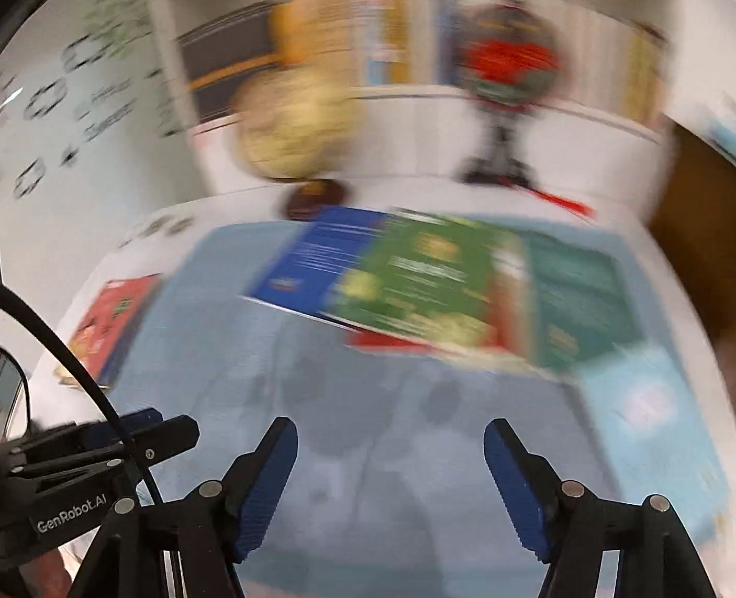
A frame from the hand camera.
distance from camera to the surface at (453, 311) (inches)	13.5
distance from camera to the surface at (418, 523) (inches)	8.5
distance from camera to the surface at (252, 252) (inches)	19.2
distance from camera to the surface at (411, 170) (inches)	24.4
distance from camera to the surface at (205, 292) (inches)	17.3
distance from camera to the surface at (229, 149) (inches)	24.3
